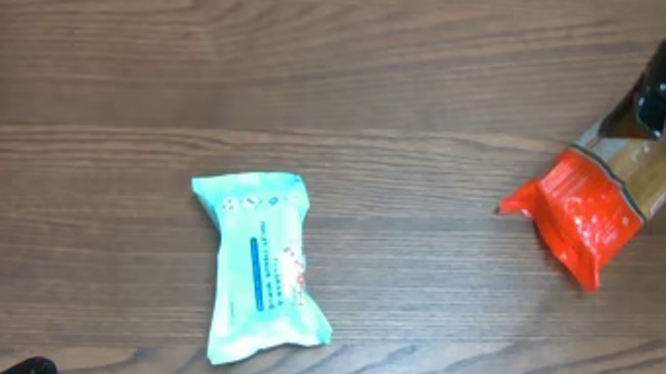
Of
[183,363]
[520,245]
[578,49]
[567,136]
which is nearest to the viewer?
[183,363]

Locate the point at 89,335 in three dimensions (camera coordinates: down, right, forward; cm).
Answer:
(9.7, -15.7, 43.1)

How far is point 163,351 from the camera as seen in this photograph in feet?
1.407

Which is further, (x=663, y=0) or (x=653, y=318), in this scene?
(x=663, y=0)

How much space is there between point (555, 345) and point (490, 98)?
0.656 feet

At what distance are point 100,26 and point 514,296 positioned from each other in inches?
15.10

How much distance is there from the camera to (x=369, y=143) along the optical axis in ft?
1.612

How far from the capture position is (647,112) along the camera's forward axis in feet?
1.145

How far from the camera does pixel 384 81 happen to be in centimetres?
51.4

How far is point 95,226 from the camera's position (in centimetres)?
45.9

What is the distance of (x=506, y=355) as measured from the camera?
1.426 ft

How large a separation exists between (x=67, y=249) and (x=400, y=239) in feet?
0.755

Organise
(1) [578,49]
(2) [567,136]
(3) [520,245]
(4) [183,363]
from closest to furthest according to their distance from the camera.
1. (4) [183,363]
2. (3) [520,245]
3. (2) [567,136]
4. (1) [578,49]

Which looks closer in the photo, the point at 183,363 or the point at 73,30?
the point at 183,363

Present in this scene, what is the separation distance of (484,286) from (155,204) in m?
0.242

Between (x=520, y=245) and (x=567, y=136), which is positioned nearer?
(x=520, y=245)

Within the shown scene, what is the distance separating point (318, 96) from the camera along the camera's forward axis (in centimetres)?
50.5

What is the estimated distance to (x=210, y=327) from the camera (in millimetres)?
436

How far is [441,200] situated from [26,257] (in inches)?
11.49

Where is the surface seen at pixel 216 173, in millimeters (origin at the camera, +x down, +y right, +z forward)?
(-10, -84, 477)

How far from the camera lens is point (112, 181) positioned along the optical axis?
472 mm

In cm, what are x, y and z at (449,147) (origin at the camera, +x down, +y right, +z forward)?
(-3.1, 9.2, 49.3)

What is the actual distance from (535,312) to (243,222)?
0.705 feet
